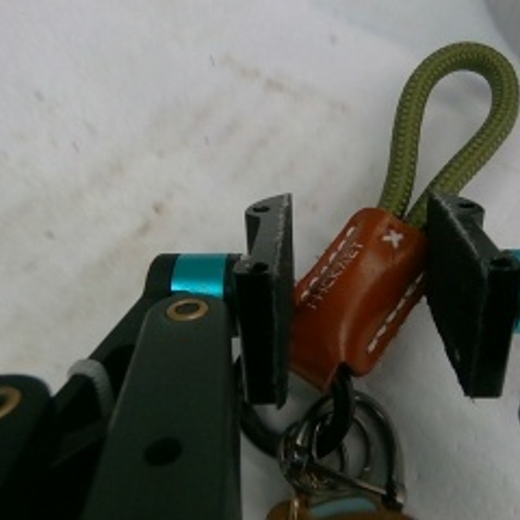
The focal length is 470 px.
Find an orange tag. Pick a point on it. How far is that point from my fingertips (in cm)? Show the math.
Where the fingertips would meet: pixel (359, 286), depth ≈ 11.2 cm
Orange tag: pixel (358, 291), depth ≈ 9.4 cm
Ahead = object depth − fingertip depth = 9.4 − 11.2 = -1.8 cm
Right of the fingertips ≈ -0.2 cm
Down from the fingertips ≈ 0.0 cm
Straight-line distance = √(ahead² + right² + down²) = √((-1.8)² + (-0.2)² + 0.0²) = 1.8 cm
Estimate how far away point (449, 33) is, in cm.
15.9
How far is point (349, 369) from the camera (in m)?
0.093
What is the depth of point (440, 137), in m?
0.139
